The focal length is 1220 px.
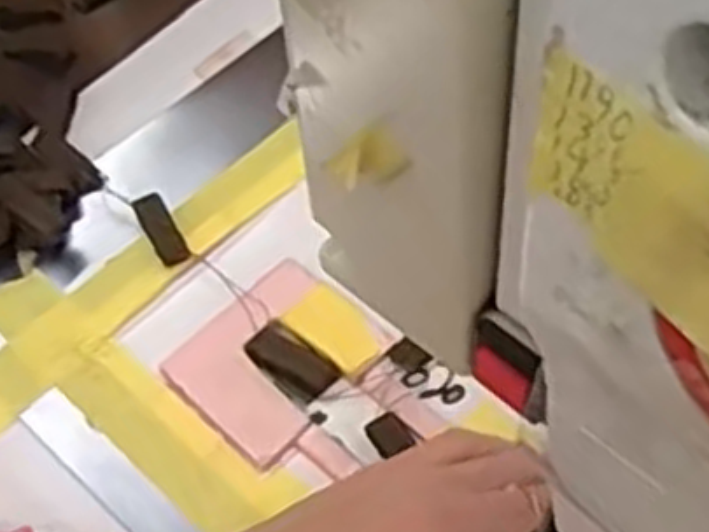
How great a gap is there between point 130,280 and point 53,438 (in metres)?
0.061

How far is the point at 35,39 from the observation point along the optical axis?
1.604 feet

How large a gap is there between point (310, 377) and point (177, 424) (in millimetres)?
44

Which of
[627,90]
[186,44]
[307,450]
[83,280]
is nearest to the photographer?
[627,90]

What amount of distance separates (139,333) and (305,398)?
0.061 meters

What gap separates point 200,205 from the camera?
42.9cm

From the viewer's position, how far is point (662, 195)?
14.3 cm

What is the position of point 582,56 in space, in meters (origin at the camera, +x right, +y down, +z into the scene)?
(0.027, -0.025, 0.142)

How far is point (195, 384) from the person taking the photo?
1.272ft

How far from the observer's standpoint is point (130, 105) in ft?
1.509

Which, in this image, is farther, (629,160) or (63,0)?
(63,0)

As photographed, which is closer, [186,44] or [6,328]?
[6,328]

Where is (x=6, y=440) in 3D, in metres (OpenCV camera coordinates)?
(-0.109, 0.054, 0.382)

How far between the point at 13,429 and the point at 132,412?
0.038 m

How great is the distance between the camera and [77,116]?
0.458 metres

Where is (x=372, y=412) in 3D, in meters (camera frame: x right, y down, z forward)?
(0.005, 0.045, 0.377)

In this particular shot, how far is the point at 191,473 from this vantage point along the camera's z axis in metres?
0.372

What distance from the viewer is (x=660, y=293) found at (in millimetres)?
149

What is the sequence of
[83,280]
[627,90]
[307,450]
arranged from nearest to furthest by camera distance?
1. [627,90]
2. [307,450]
3. [83,280]

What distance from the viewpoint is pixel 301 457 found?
373 mm

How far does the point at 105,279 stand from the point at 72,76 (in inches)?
4.05

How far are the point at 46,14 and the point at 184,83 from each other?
77 millimetres

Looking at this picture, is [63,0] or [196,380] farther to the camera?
[63,0]
